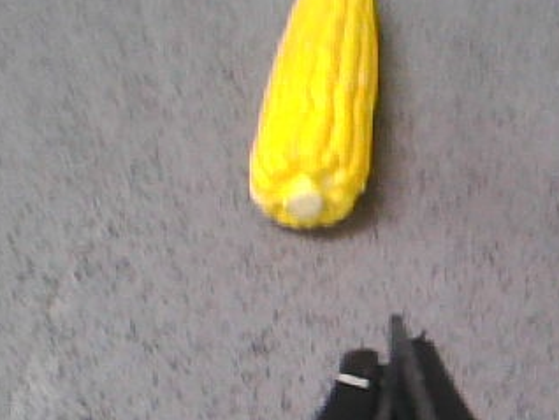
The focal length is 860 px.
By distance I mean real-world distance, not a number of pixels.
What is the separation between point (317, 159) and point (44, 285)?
0.394 feet

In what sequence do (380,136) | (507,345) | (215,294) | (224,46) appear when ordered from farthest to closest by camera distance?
(224,46) → (380,136) → (215,294) → (507,345)

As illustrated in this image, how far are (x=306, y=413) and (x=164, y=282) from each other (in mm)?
83

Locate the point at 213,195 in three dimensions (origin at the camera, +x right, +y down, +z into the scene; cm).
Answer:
(-2.8, -0.6, 38.3)

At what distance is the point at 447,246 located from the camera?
1.154ft

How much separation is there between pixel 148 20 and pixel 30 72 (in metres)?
0.07

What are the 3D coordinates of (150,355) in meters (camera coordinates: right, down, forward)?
(-0.047, 0.054, 0.332)

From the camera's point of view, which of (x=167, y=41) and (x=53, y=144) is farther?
(x=167, y=41)

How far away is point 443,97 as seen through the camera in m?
0.41

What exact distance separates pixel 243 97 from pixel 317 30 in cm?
5.8

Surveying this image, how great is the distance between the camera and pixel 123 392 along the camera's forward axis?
32.3 cm

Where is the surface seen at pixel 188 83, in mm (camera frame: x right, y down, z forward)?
(-44, -63, 435)

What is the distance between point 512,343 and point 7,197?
0.732ft

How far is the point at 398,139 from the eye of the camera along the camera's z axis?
15.60 inches

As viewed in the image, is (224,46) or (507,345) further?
(224,46)

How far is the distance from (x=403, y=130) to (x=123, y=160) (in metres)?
0.13

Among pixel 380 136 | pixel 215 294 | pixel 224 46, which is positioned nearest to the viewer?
pixel 215 294

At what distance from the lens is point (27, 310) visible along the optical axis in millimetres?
351

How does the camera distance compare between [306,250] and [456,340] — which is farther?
[306,250]

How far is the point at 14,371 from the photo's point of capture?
0.33m

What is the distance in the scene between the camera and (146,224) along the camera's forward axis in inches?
14.79

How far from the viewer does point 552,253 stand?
13.56 inches

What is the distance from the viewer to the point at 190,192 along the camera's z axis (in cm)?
38.6
